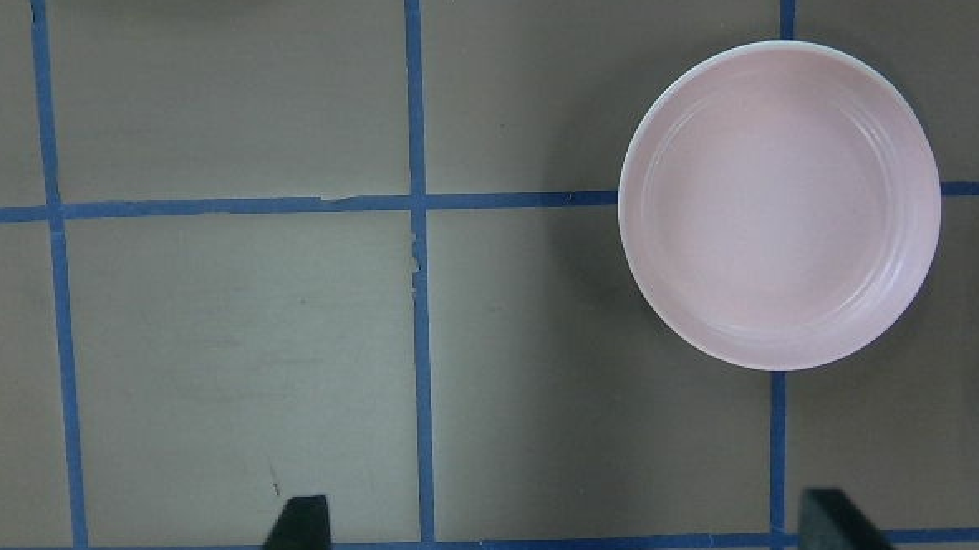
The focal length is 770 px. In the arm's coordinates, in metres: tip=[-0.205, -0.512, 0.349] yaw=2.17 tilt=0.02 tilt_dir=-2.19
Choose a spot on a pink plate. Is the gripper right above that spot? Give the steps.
Pink plate: at (781, 201)
Going straight down, the gripper lands at: (522, 270)
Gap right in the picture ≈ 0.171 m
Gap up in the picture ≈ 0.045 m
Picture right, in the arm's axes = (cos(yaw), sin(yaw)) = (cos(2.17), sin(2.17)) = (-0.564, 0.826)
Picture up, in the arm's axes = (-sin(yaw), cos(yaw)) = (-0.826, -0.564)
Move = gap right × picture right + gap up × picture up = 0.171 × (-0.564, 0.826) + 0.045 × (-0.826, -0.564) = (-0.134, 0.116) m
New position = tip + move = (-0.205, -0.512) + (-0.134, 0.116) = (-0.339, -0.396) m
Distance to move = √((-0.134)² + 0.116²) = 0.177 m
Lined up (within 0.02 m)? 0.177 ≥ 0.02, so no
